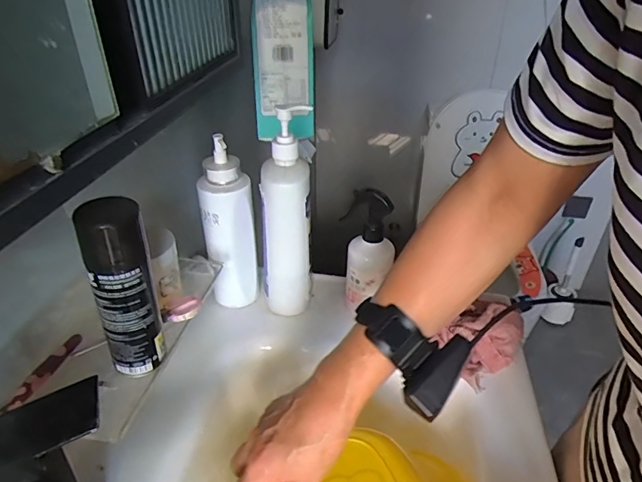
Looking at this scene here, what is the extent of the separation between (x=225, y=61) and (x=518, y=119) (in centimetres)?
28.9

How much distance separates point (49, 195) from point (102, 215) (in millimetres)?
79

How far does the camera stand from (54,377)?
1.234 ft

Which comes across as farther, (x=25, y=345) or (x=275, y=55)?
(x=275, y=55)

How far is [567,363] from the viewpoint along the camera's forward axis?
157.9 centimetres

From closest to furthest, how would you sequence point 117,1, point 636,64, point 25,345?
1. point 636,64
2. point 117,1
3. point 25,345

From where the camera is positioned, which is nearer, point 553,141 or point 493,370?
point 553,141

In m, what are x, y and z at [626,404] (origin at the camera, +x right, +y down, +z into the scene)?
(0.223, 0.120, 0.326)

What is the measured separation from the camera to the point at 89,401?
0.905 ft

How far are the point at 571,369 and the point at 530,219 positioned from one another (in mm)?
1473

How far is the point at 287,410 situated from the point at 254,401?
0.550 ft

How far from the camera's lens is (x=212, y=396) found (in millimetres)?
504

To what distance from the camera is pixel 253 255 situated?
1.881ft

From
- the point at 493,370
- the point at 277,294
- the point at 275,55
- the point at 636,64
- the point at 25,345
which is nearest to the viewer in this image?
the point at 636,64

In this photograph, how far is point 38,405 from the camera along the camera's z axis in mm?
286

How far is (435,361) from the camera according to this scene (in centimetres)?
36.2

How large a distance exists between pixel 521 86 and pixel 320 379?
0.875 ft

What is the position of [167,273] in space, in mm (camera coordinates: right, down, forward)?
(-152, 32, 442)

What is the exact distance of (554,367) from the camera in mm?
1587

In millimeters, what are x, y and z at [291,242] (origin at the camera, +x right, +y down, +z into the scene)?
(-35, 2, 536)

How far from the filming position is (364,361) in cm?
35.7

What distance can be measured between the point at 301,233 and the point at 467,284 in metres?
0.224

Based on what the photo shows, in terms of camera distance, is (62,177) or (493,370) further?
(493,370)
